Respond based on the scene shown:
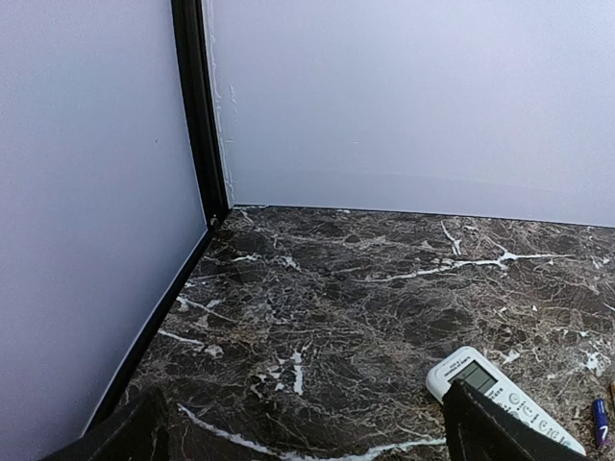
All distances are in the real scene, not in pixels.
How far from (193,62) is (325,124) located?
19.3cm

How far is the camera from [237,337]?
0.867 feet

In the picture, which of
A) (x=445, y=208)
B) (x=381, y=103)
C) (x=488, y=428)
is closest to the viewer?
(x=488, y=428)

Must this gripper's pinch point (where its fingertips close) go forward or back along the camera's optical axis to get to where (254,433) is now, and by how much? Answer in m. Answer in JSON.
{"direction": "forward", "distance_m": 0.099}

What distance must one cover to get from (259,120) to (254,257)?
0.193 metres

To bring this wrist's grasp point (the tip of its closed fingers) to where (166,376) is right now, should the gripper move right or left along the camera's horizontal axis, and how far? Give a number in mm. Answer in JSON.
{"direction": "left", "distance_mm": 108}

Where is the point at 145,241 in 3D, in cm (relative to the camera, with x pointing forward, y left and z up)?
(33.3, 16.8, -1.0)

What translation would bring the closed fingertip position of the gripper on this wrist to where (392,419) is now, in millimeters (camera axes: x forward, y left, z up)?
(101, -61, -74)

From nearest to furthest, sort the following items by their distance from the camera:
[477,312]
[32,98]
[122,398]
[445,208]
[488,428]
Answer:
[488,428] → [32,98] → [122,398] → [477,312] → [445,208]

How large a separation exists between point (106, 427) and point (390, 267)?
303 millimetres

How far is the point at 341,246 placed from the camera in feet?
1.199

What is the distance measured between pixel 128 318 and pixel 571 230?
0.572 m

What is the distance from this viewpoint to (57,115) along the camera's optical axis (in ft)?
0.653

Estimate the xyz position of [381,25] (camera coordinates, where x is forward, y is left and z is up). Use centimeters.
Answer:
(33.5, -9.8, 24.9)

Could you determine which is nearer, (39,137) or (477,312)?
(39,137)

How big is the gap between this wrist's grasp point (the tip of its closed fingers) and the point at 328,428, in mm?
127

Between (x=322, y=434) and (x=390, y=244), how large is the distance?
0.229 m

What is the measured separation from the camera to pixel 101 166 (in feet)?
0.854

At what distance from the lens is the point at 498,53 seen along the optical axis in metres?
0.320

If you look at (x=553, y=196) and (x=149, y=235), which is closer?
(x=149, y=235)

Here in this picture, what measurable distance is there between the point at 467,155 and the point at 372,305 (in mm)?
257

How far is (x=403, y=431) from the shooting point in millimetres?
185

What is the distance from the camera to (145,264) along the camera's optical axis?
13.02 inches

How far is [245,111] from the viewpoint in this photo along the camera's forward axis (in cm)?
42.4

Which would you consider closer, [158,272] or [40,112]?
[40,112]

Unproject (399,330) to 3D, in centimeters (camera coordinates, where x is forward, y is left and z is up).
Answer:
(26.1, -8.4, -8.3)

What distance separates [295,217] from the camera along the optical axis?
0.424 m
